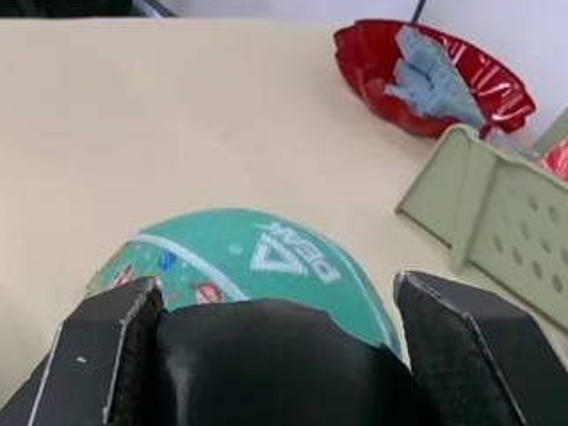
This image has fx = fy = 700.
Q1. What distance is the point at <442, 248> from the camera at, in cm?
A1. Its depth is about 62.4 centimetres.

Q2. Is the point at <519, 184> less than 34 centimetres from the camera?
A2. no

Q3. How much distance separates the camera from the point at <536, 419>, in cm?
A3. Around 6.4 centimetres.

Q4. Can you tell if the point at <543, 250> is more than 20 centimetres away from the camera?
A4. yes

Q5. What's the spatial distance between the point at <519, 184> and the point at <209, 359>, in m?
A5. ~0.507 metres

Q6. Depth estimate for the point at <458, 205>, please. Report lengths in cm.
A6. 58.8 centimetres or so.

